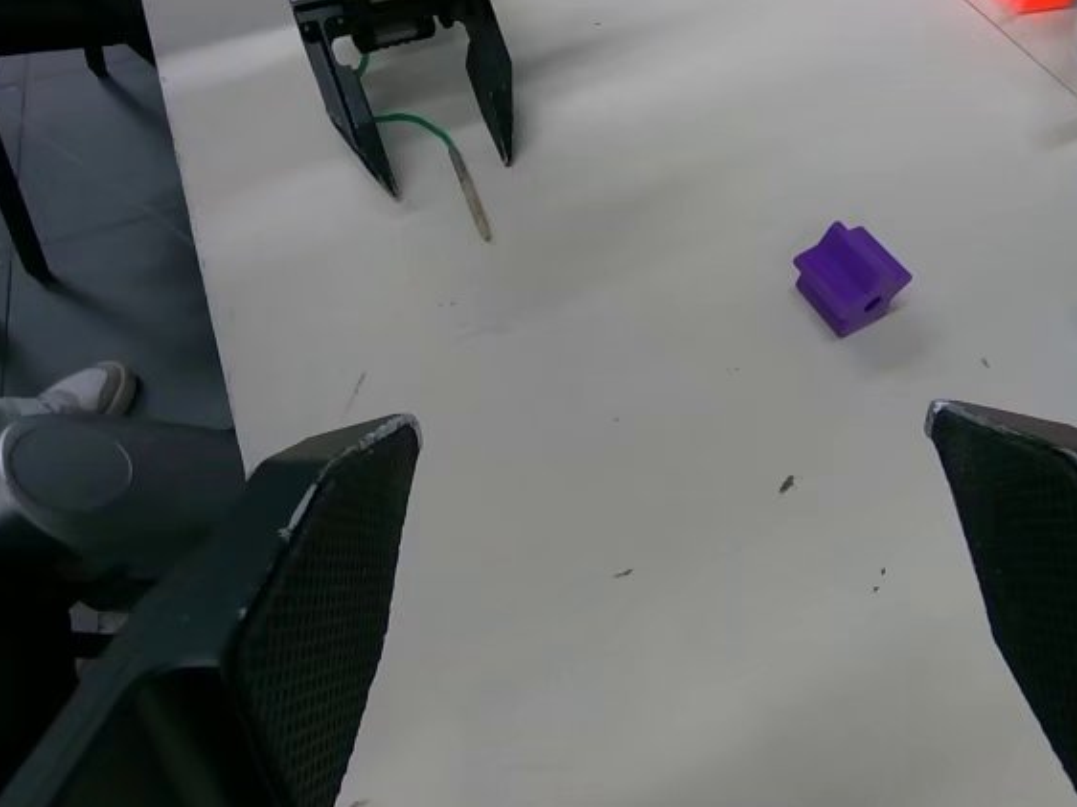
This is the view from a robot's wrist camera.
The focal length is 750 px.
- object width the purple block at pixel x=851, y=278: 32 millimeters.
- the purple block at pixel x=851, y=278 range from camera: 271 millimeters.
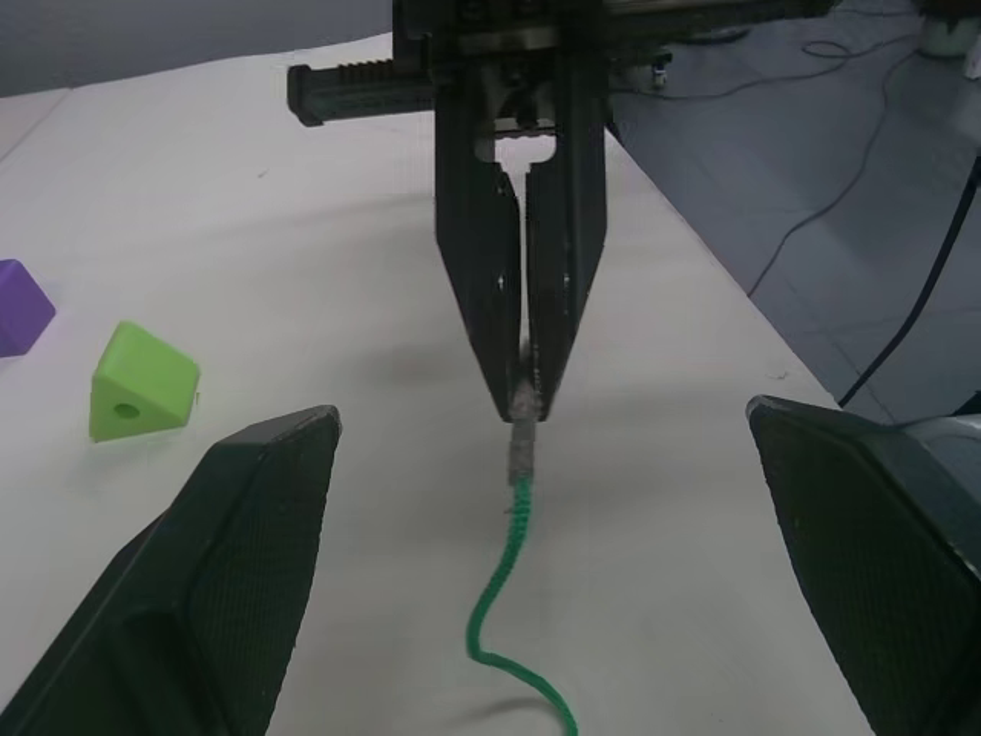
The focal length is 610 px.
- object width the lime green block at pixel x=143, y=382: 35 millimeters.
- the lime green block at pixel x=143, y=382 range from camera: 197 millimeters.
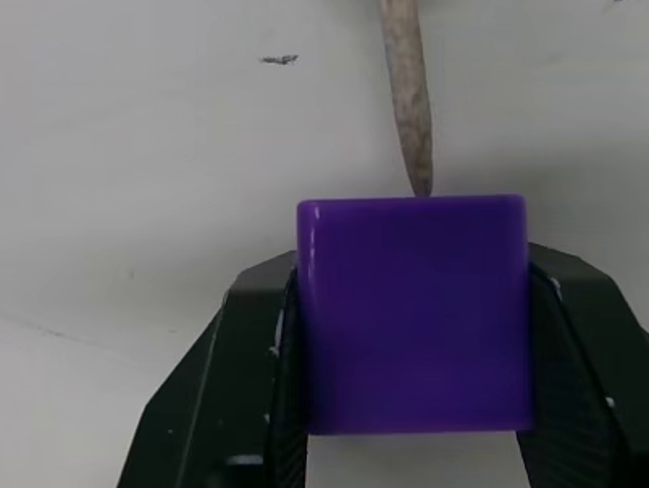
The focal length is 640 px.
- the purple block at pixel x=414, y=311 range from camera: 77 millimeters.
